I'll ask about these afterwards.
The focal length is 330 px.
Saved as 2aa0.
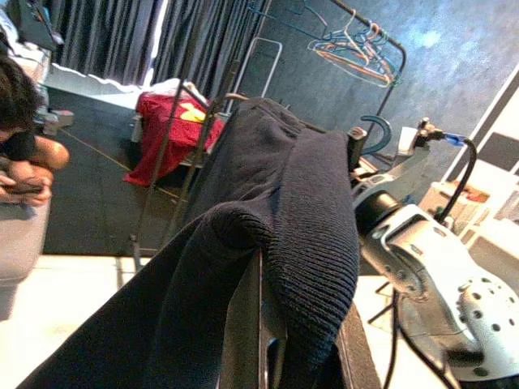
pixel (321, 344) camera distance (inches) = 2.4
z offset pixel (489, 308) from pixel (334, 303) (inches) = 6.7
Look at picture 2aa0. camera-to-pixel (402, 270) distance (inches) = 10.4
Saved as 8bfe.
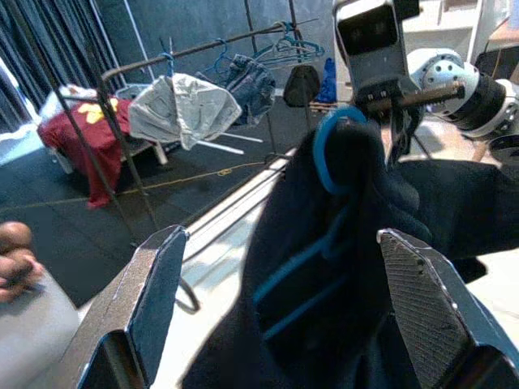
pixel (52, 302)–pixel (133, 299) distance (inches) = 43.1
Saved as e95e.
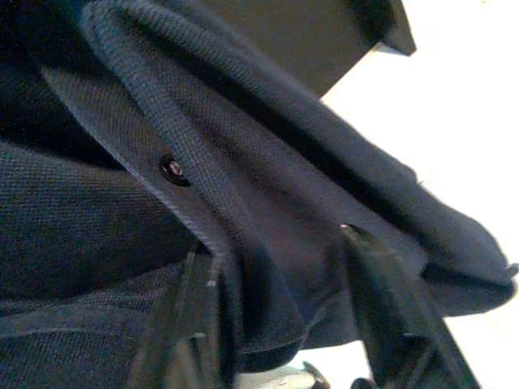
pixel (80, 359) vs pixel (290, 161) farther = pixel (290, 161)
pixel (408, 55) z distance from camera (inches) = 36.2
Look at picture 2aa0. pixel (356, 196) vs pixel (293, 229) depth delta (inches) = 8.1
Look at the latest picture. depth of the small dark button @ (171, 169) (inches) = 3.4
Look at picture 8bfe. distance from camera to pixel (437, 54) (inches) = 13.8
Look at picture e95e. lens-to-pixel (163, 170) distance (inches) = 3.4
